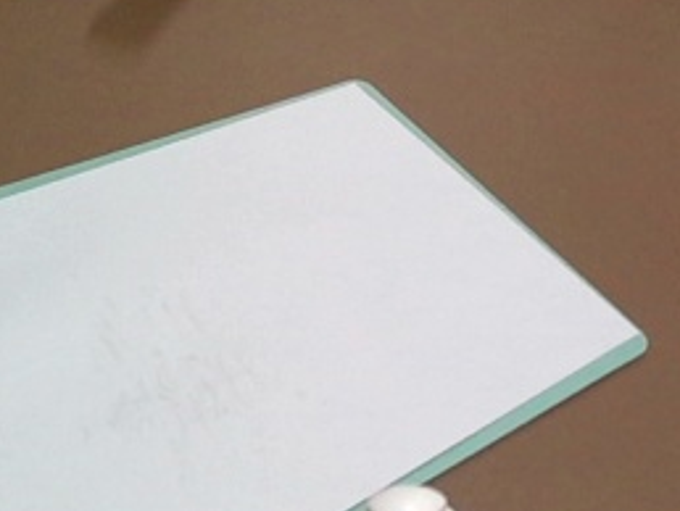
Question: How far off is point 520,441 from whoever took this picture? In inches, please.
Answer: 15.3 inches.

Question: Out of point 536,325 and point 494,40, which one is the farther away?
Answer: Point 494,40.

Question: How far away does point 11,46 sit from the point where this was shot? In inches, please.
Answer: 21.6 inches.

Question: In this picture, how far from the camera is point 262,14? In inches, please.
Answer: 23.4 inches.

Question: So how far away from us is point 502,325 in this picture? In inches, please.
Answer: 16.9 inches.

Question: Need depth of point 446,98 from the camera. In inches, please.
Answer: 21.6 inches.

